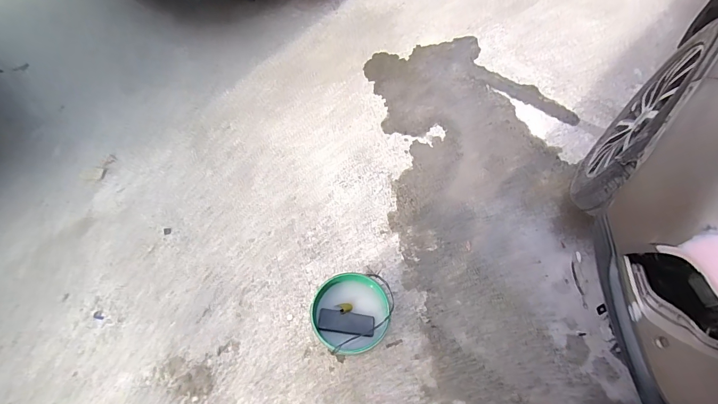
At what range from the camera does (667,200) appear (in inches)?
29.19

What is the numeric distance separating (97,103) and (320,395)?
5.267 feet

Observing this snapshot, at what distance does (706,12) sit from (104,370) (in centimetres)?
218.1

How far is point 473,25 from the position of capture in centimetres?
175.6

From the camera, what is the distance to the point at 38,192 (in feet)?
4.602

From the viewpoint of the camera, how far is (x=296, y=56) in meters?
1.705

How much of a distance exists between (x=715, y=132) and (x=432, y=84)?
108.4 cm

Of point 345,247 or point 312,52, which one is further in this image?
point 312,52

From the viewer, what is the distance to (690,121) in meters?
0.727

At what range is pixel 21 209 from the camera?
137.2cm

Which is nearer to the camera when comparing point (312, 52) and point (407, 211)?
point (407, 211)

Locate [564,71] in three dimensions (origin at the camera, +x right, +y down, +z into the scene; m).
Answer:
(0.929, -0.589, 1.607)

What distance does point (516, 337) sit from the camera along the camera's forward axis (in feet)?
3.771

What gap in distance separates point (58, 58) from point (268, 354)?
1.798 meters

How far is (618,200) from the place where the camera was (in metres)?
0.869

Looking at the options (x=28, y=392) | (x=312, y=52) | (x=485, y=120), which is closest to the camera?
(x=28, y=392)

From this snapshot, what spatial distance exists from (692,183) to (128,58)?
7.178ft

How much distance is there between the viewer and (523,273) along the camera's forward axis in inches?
49.21

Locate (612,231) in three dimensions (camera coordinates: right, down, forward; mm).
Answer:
(640, 75, 897)

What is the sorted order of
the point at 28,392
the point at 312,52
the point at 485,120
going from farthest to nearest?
the point at 312,52
the point at 485,120
the point at 28,392

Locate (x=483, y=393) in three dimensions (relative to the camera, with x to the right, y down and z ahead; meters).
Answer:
(0.385, 0.589, 1.095)

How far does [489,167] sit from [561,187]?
0.275m
